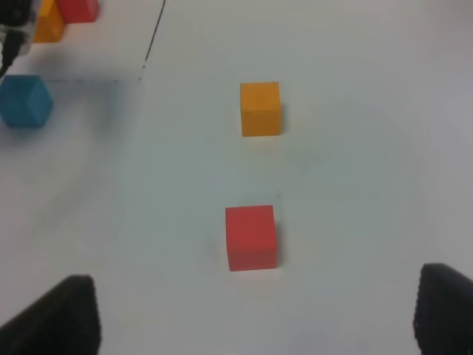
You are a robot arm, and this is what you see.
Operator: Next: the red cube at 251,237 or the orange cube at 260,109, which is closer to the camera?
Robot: The red cube
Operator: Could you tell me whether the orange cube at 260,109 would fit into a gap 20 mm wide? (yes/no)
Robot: No
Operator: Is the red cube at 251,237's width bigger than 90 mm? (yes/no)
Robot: No
